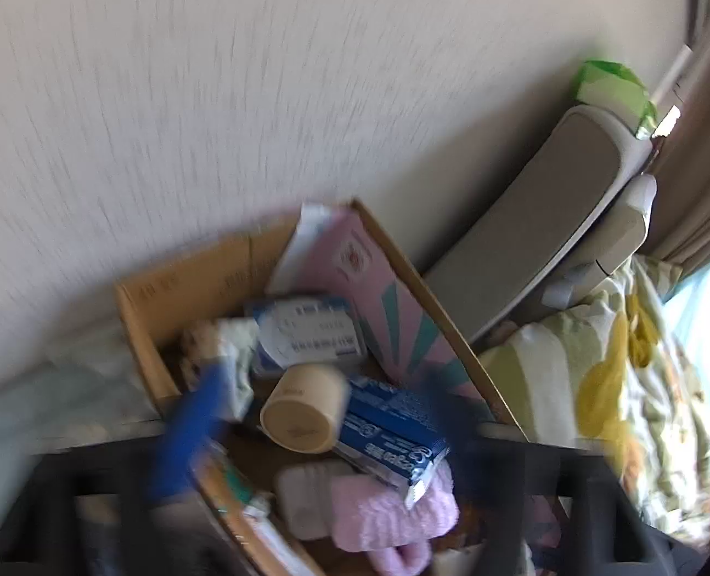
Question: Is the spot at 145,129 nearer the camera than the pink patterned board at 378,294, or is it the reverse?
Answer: the spot at 145,129

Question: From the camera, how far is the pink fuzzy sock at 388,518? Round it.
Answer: 16 cm

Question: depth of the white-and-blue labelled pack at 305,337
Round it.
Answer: 24 cm

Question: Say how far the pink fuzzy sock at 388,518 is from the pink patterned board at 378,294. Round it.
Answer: 15 cm

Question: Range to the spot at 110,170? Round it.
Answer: 12 cm

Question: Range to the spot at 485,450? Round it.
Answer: 7 cm

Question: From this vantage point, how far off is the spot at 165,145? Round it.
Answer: 13 cm

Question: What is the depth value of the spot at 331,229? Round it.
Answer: 24 cm

